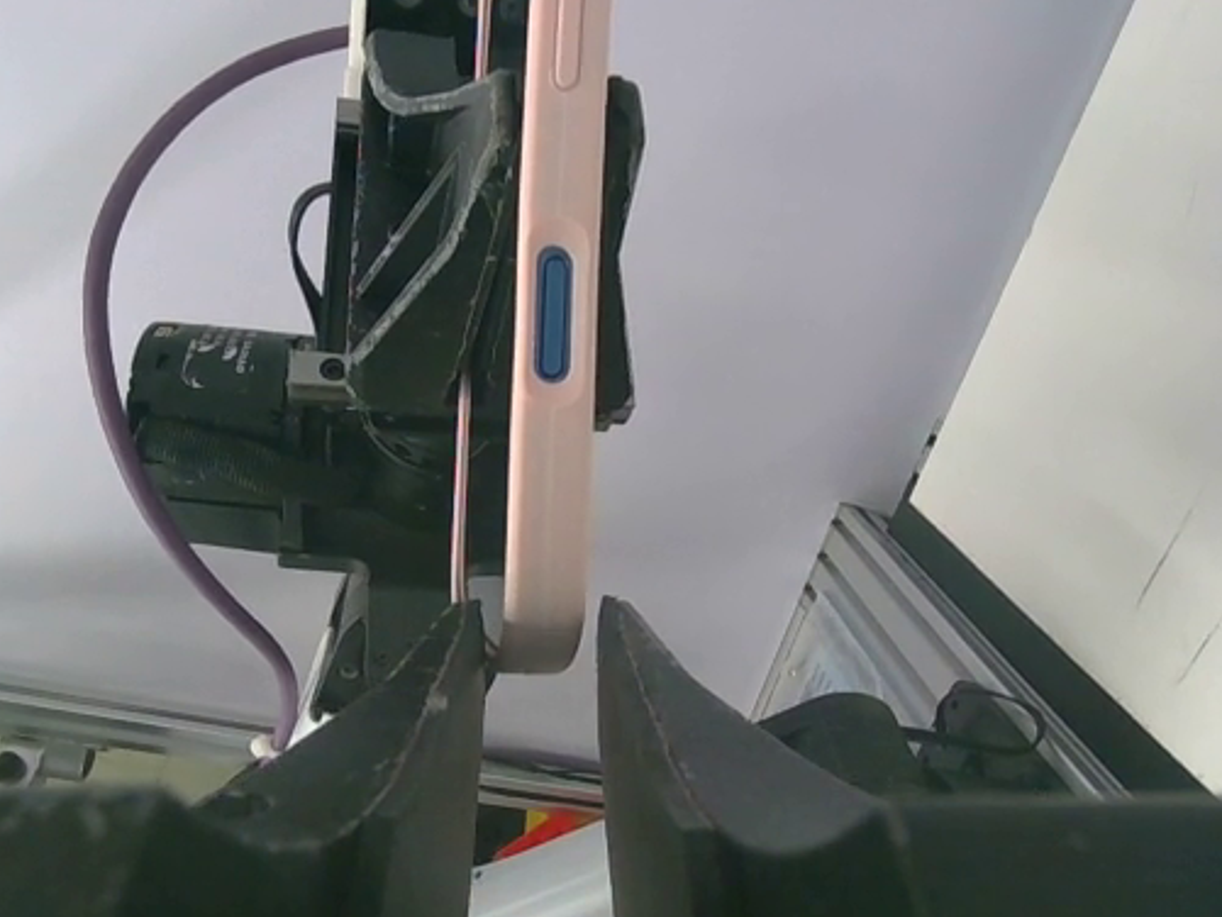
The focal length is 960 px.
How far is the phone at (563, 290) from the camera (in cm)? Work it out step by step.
Physical size ~ 1.1 cm
Endpoints: (519, 289), (597, 292)
Apparent size = sqrt((597 - 519)**2 + (292 - 289)**2) = 78 px
Depth = focal length * physical size / apparent size = 960 * 1.1 / 78 = 13.5 cm
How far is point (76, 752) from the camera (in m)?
0.733
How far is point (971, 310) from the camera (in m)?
0.674
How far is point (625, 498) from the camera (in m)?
0.718
